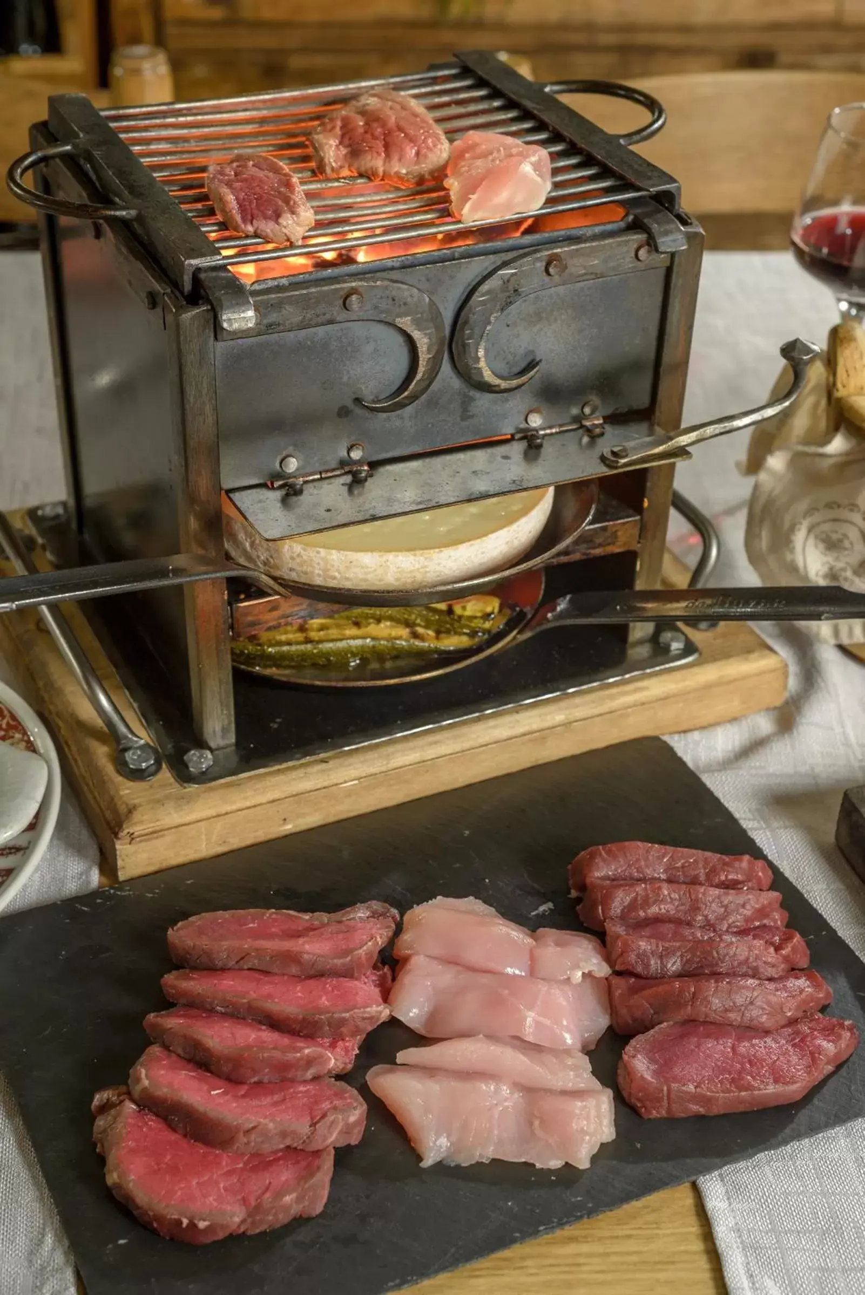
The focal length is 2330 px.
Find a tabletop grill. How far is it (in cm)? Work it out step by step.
Location: (350, 383)
Edge pixels: (70, 456), (691, 290)
Size in pixels = sqrt((691 - 70)**2 + (456 - 290)**2) = 643 px
Actual size ~ 25.2 cm
Distance = focal length * actual size / size in pixels = 2330 * 25.2 / 643 = 91.3 cm
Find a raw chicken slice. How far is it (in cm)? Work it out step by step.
Location: (491, 1118)
Edge pixels: (372, 1089), (613, 1136)
Size in pixels = sqrt((613 - 372)**2 + (1136 - 1089)**2) = 246 px
Actual size ~ 8.7 cm
Distance = focal length * actual size / size in pixels = 2330 * 8.7 / 246 = 82.4 cm
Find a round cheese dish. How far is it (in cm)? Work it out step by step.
Location: (399, 545)
Edge pixels: (236, 561), (541, 530)
Size in pixels = sqrt((541 - 236)**2 + (561 - 530)**2) = 307 px
Actual size ~ 12.3 cm
Distance = focal length * actual size / size in pixels = 2330 * 12.3 / 307 = 93.4 cm
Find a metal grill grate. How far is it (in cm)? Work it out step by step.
Location: (349, 198)
Edge pixels: (127, 144), (640, 191)
Size in pixels = sqrt((640 - 127)**2 + (191 - 144)**2) = 515 px
Actual size ~ 20.7 cm
Distance = focal length * actual size / size in pixels = 2330 * 20.7 / 515 = 93.7 cm
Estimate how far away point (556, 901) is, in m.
0.925
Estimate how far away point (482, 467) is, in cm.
91.6
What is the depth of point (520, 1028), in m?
0.855
